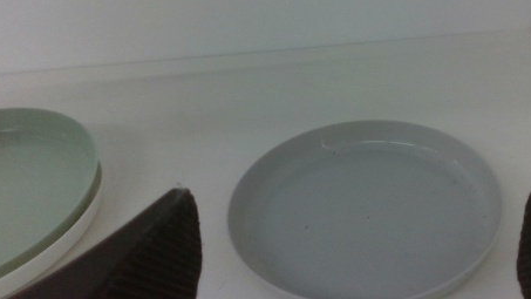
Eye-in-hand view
### If I'm looking through this camera, how far away is the grey bowl @ (365, 205)? No need to be exact.
38 centimeters.

### right shift needed to reach the grey bowl @ (365, 205)?
Yep.

